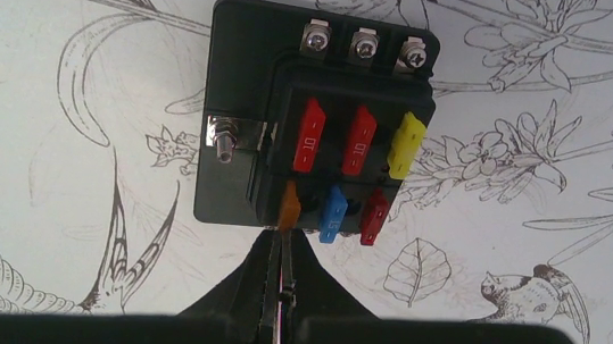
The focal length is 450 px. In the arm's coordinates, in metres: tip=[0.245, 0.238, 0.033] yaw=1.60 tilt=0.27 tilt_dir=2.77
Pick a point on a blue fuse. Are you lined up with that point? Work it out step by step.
Blue fuse: pixel (336, 206)
Where the gripper would land: (266, 219)
Error right in the picture ≈ 0.022 m
Error up in the picture ≈ 0.012 m
Picture right, in the arm's axes = (cos(yaw), sin(yaw)) = (cos(1.60), sin(1.60)) = (-0.029, 1.000)
Picture up, in the arm's axes = (-sin(yaw), cos(yaw)) = (-1.000, -0.029)
Move = error right × picture right + error up × picture up = 0.022 × (-0.029, 1.000) + 0.012 × (-1.000, -0.029) = (-0.013, 0.022) m
Goal = tip + move = (0.245, 0.238) + (-0.013, 0.022) = (0.232, 0.260) m
Length of the move = √((-0.013)² + 0.022²) = 0.026 m
Lined up (within 0.02 m)? 0.026 ≥ 0.02, so no
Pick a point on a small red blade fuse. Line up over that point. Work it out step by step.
Small red blade fuse: pixel (313, 117)
Where the gripper would land: (266, 219)
Error right in the picture ≈ 0.014 m
Error up in the picture ≈ 0.044 m
Picture right, in the arm's axes = (cos(yaw), sin(yaw)) = (cos(1.60), sin(1.60)) = (-0.029, 1.000)
Picture up, in the arm's axes = (-sin(yaw), cos(yaw)) = (-1.000, -0.029)
Move = error right × picture right + error up × picture up = 0.014 × (-0.029, 1.000) + 0.044 × (-1.000, -0.029) = (-0.044, 0.013) m
Goal = tip + move = (0.245, 0.238) + (-0.044, 0.013) = (0.201, 0.251) m
Length of the move = √((-0.044)² + 0.013²) = 0.046 m
Lined up before the move (within 0.02 m)? 0.046 ≥ 0.02, so no
